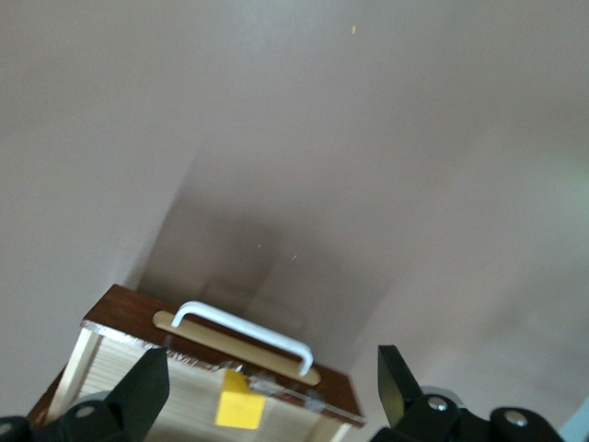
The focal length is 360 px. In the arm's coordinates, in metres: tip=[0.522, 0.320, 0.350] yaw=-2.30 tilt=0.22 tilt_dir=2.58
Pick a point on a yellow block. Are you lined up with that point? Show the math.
Yellow block: at (240, 409)
Spot straight below the gripper: (276, 182)
Offset right in the picture ≈ -0.047 m
Offset up in the picture ≈ -0.223 m
Picture right, in the arm's axes = (cos(yaw), sin(yaw)) = (cos(-2.30), sin(-2.30)) = (-0.666, -0.746)
Picture up, in the arm's axes = (-sin(yaw), cos(yaw)) = (0.746, -0.666)
Move = offset right × picture right + offset up × picture up = -0.047 × (-0.666, -0.746) + (-0.223) × (0.746, -0.666) = (-0.135, 0.184) m
New position = tip + move = (0.522, 0.320) + (-0.135, 0.184) = (0.387, 0.504) m
Length of the move = √((-0.135)² + 0.184²) = 0.228 m
Lined up (within 0.02 m)? 0.228 ≥ 0.02, so no
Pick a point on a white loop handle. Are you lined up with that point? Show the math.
White loop handle: at (193, 308)
Spot straight below the gripper: (276, 182)
Offset right in the picture ≈ -0.090 m
Offset up in the picture ≈ -0.100 m
Picture right, in the arm's axes = (cos(yaw), sin(yaw)) = (cos(-2.30), sin(-2.30)) = (-0.666, -0.746)
Picture up, in the arm's axes = (-sin(yaw), cos(yaw)) = (0.746, -0.666)
Move = offset right × picture right + offset up × picture up = -0.090 × (-0.666, -0.746) + (-0.100) × (0.746, -0.666) = (-0.015, 0.134) m
New position = tip + move = (0.522, 0.320) + (-0.015, 0.134) = (0.507, 0.454) m
Length of the move = √((-0.015)² + 0.134²) = 0.135 m
Lined up (within 0.02 m)? 0.135 ≥ 0.02, so no
